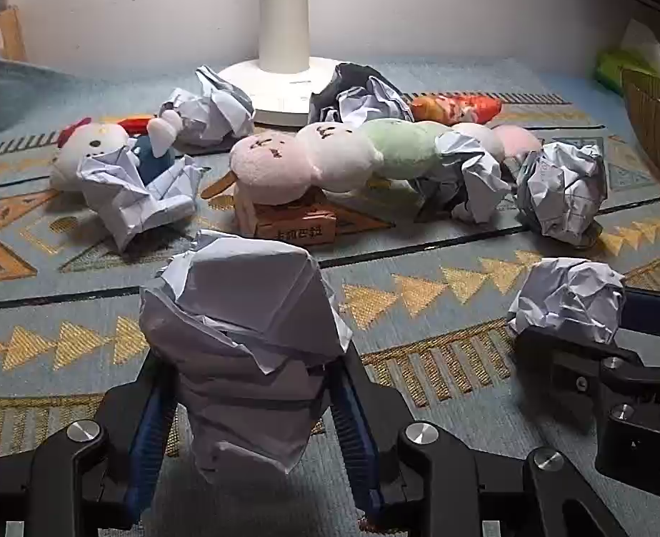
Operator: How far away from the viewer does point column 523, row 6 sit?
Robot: Its depth is about 47.7 cm.
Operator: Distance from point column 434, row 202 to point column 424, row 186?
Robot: I'd say 1.4 cm.
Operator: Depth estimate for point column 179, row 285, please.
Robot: Roughly 9.8 cm from the viewpoint.
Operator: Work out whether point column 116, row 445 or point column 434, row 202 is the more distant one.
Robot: I'd go with point column 434, row 202.
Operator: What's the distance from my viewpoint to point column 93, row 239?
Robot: Maybe 21.7 cm.
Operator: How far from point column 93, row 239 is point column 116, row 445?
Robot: Just about 18.0 cm.
